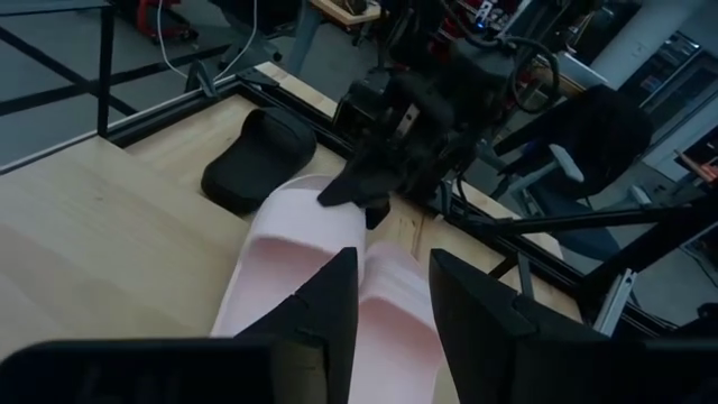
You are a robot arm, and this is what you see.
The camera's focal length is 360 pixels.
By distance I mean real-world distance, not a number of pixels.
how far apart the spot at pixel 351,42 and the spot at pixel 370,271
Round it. 428 cm
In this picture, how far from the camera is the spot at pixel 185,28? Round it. 250 cm
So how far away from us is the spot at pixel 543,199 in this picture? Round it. 204 cm
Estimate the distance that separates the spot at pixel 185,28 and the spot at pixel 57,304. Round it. 279 cm
